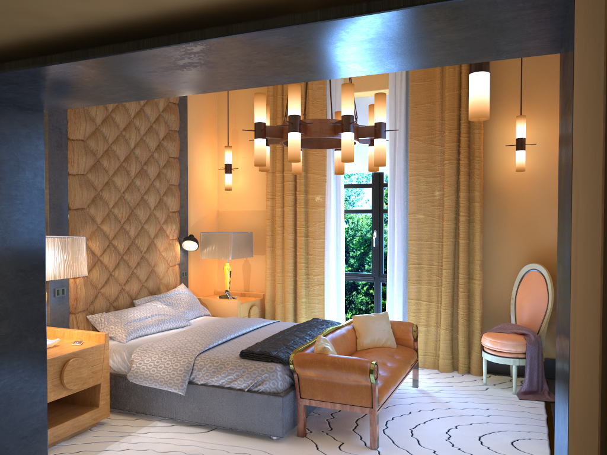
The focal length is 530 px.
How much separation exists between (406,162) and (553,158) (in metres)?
1.42

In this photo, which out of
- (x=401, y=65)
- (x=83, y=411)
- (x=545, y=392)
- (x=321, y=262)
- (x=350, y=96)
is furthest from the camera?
(x=321, y=262)

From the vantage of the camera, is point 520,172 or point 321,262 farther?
point 321,262

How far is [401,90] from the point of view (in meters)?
5.57

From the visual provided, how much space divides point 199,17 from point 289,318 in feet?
15.1

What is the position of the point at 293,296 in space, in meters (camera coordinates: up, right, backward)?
(-0.67, -0.11, -6.05)

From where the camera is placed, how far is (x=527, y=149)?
523 cm

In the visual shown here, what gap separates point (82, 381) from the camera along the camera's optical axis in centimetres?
370

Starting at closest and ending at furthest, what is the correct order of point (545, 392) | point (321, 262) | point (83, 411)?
point (83, 411), point (545, 392), point (321, 262)

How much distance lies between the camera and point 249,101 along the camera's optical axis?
642cm

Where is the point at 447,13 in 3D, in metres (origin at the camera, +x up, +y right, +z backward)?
(0.63, 0.40, -1.47)

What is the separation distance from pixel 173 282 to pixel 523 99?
4066mm

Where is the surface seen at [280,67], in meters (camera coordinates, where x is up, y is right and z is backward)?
(0.64, -0.09, -1.98)

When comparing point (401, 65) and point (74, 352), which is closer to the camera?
point (401, 65)

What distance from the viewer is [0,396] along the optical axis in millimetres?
2552

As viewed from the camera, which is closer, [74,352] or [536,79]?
[74,352]

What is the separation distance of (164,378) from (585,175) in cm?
347

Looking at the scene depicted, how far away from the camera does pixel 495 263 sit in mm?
5367

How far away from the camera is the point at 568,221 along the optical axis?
1381 millimetres

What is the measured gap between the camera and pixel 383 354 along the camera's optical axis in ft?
14.7

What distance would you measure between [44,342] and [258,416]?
155cm

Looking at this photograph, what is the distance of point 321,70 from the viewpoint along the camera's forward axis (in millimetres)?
2011

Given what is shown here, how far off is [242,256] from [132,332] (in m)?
1.81
